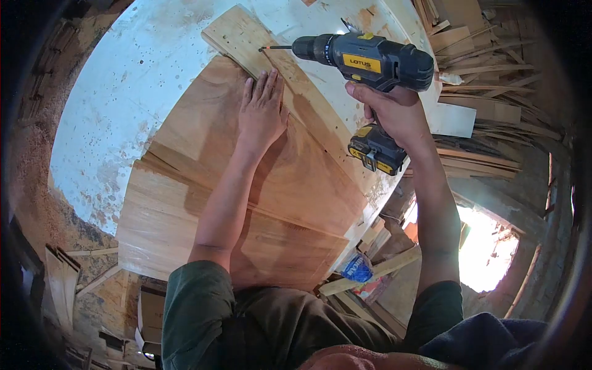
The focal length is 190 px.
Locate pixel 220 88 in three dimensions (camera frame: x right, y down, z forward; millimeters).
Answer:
(-151, -190, 319)

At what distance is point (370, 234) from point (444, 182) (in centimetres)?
182.0

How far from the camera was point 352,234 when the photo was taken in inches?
32.53

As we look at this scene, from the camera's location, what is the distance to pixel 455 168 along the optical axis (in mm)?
1610

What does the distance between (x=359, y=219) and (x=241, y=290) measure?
0.568m

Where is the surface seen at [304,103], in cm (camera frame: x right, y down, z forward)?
(2.0, -19.8, 43.7)

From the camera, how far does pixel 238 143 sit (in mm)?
330

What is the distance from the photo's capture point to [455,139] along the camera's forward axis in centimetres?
164.3

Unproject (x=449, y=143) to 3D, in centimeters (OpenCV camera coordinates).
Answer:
(175.3, -46.9, 160.8)

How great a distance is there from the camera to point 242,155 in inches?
12.76

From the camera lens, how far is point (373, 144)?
0.285 meters

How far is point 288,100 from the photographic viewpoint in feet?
1.359

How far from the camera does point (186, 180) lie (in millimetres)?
332

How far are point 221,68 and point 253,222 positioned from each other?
13.90 inches

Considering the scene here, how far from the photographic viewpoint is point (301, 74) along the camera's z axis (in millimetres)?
405

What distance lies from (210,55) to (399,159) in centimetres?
41.2
